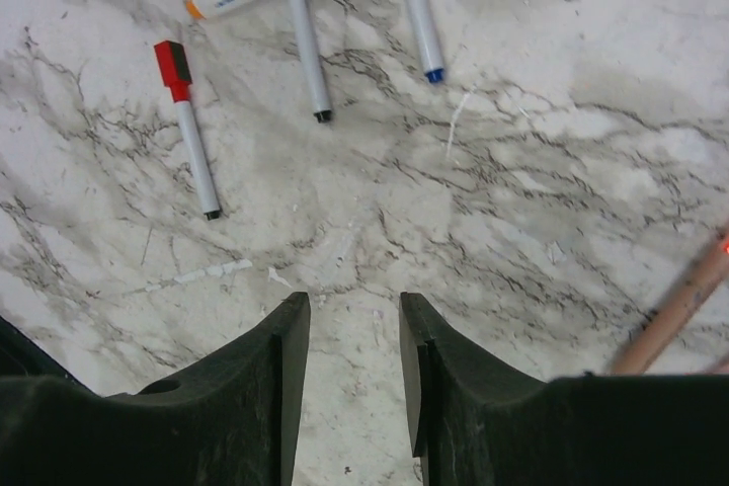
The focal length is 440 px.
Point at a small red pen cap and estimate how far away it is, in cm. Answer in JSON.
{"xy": [168, 50], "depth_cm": 24.8}
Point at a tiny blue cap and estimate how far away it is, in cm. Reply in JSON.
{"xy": [436, 75], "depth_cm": 21.2}
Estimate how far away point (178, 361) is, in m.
0.304
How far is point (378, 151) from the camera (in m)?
0.234
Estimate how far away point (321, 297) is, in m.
0.260
